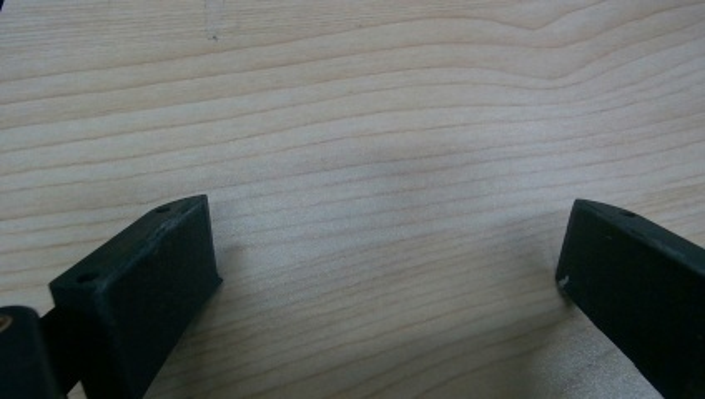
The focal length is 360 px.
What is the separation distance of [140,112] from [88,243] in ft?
0.155

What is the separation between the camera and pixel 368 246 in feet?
0.341

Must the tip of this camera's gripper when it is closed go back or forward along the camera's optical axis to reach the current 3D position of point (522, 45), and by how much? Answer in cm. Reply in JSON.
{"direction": "forward", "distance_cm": 2.3}

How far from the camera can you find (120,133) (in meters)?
0.120

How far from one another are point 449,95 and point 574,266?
0.230ft

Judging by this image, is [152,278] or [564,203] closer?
[152,278]

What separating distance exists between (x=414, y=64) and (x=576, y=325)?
9.8 cm

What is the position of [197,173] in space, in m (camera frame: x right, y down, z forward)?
(-0.049, -0.008, 0.114)

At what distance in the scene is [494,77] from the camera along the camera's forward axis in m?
0.130

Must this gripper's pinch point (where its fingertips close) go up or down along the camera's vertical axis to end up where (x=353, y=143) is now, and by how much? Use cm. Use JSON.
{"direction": "up", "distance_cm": 2.6}

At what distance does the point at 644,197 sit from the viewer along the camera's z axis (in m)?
0.110

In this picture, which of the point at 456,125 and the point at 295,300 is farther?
the point at 456,125

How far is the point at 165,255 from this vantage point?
6.8 centimetres

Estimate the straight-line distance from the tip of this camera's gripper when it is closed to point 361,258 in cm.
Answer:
1.6

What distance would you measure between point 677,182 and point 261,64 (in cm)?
14.4

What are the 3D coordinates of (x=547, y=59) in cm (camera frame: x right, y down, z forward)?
(7.3, -5.3, 13.4)

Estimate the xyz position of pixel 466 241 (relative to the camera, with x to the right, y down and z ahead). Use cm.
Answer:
(3.3, 1.2, 10.4)

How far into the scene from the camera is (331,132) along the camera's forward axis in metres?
0.120

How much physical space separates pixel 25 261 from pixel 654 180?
0.190 metres

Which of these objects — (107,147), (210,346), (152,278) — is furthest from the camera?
(107,147)

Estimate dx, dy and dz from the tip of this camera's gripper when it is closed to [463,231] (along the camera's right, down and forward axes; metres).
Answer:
(0.023, 0.002, -0.008)

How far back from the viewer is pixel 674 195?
11.1cm

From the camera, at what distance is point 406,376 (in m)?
0.090

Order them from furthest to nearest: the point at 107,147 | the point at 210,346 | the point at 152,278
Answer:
the point at 107,147, the point at 210,346, the point at 152,278

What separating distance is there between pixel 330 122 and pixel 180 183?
5.2 centimetres

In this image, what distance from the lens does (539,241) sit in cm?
10.4

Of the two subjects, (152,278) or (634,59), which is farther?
(634,59)
